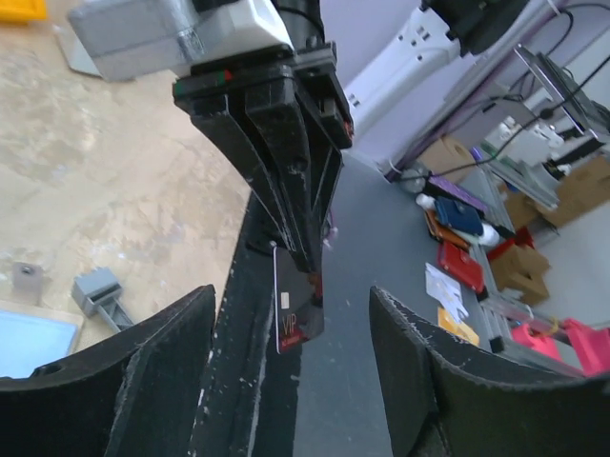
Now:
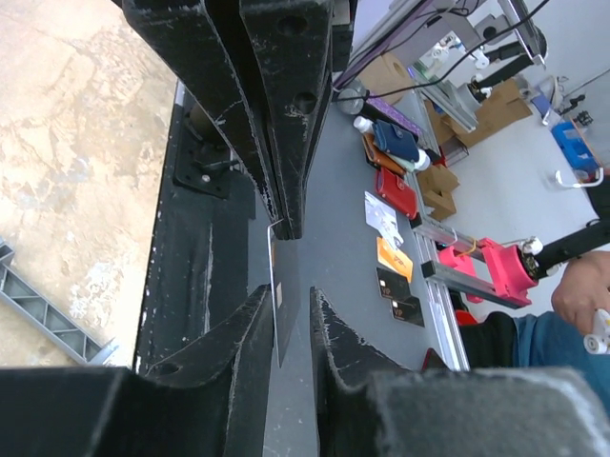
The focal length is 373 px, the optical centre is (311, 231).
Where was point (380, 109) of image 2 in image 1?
[442, 187]
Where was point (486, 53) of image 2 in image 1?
[559, 133]
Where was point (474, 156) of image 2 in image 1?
[566, 237]
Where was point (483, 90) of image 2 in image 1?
[560, 168]
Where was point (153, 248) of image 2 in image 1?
[224, 299]
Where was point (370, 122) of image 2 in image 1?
[432, 199]
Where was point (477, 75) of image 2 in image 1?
[553, 154]
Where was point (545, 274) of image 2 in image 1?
out of view
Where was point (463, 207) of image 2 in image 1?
[558, 291]
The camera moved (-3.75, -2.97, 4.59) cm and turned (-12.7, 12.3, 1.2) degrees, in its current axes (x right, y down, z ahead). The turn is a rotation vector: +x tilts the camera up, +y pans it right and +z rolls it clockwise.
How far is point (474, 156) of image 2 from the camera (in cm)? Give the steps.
Same point in image 1: (566, 237)
Lens distortion: small
Corrected for the turn = (566, 237) rotated by (12.7, -12.3, -1.2) degrees = (465, 153)
Disparity in x = 465 - 474 = -9 px, too small to triangulate
Depth ~ 284.0 cm
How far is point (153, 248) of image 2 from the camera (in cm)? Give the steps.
Same point in image 1: (224, 299)
Lens distortion: small
Corrected for the turn = (224, 299) rotated by (12.7, -12.3, -1.2) degrees = (136, 220)
Disparity in y = 220 - 248 = -28 px
Pixels from centre = 220 - 231 = -11 px
Depth = (focal length * move down - pixels from centre * move ahead) / disparity = (373 * (-2.97) - (-11) * 4.59) / (-28) = (-1107.81 - (-50.49)) / (-28) = -1057.32 / (-28) = 37.8 cm
